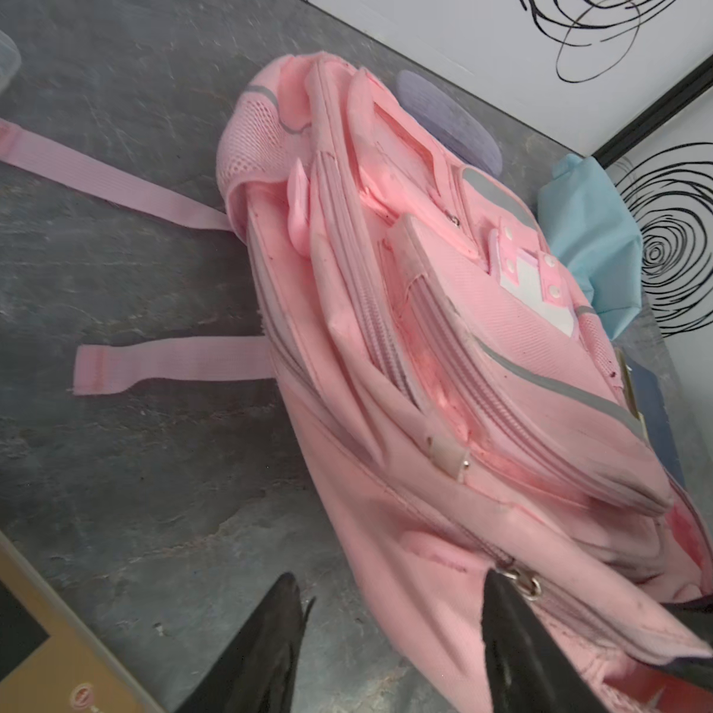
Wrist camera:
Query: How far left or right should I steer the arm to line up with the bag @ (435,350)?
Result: right 17 millimeters
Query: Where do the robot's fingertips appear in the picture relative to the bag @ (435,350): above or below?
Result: below
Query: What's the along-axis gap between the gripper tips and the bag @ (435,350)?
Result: 75 millimeters
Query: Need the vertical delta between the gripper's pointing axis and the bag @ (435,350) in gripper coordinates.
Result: up 24 millimeters
